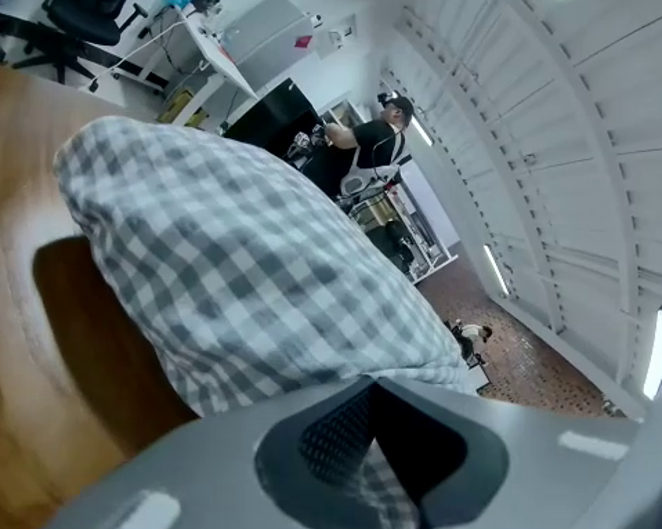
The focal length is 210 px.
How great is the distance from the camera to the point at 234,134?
1.402 m

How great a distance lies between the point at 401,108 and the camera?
44.51 inches

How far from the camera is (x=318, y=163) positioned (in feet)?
4.017

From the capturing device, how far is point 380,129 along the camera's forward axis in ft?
3.558

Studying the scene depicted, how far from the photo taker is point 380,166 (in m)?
1.173

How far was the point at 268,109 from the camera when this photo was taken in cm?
133.8

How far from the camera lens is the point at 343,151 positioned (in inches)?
45.96
